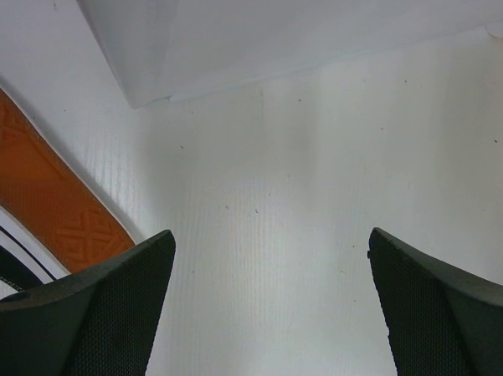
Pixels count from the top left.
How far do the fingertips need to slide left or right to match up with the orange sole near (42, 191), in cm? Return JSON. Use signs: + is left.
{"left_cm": 14.9}
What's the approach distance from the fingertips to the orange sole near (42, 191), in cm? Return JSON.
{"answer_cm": 5.7}
